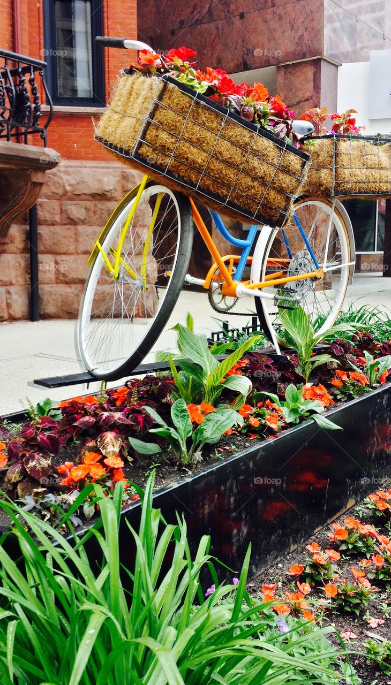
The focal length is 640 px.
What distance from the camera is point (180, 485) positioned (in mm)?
1898

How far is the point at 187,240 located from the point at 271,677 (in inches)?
69.2

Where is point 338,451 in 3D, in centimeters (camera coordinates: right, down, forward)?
(62, 47, 275)

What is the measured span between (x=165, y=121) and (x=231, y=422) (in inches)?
46.2

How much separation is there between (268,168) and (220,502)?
1.48m

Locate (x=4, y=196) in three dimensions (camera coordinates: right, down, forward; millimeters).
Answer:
(-2161, -1652, 7199)

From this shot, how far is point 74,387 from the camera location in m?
4.90

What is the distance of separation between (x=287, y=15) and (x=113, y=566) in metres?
12.2

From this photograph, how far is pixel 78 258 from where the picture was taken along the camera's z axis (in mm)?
8172

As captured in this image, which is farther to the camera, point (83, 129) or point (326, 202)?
point (83, 129)

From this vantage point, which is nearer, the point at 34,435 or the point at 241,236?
the point at 34,435

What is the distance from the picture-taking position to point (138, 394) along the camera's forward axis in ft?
8.92

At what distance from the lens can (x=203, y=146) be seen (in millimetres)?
2561

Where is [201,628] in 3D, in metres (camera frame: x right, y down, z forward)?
(0.01, 0.57, 1.26)

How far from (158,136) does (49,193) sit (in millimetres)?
5992

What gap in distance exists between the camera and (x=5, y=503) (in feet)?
4.76

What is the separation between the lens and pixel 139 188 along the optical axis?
2846 millimetres

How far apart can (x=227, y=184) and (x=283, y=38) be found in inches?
407

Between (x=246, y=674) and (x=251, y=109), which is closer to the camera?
(x=246, y=674)

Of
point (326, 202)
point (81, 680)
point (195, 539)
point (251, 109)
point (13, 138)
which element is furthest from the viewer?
point (13, 138)

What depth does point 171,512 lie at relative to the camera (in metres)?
1.88

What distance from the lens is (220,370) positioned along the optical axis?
8.08 ft

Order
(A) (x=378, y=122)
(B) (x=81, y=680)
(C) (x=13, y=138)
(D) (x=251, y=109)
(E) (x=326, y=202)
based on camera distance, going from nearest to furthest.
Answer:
(B) (x=81, y=680)
(D) (x=251, y=109)
(E) (x=326, y=202)
(C) (x=13, y=138)
(A) (x=378, y=122)
